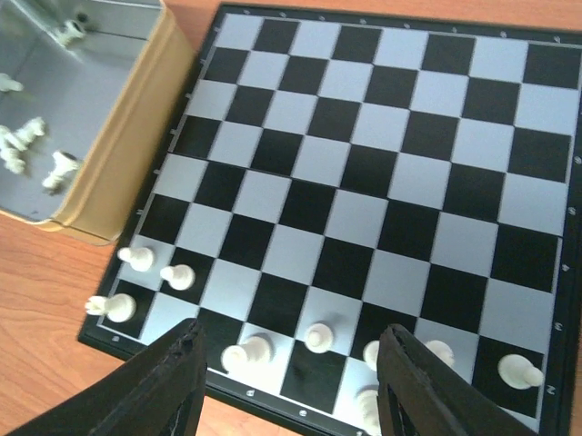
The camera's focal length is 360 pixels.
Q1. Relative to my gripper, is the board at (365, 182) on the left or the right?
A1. right

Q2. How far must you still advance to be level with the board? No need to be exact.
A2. 6 inches

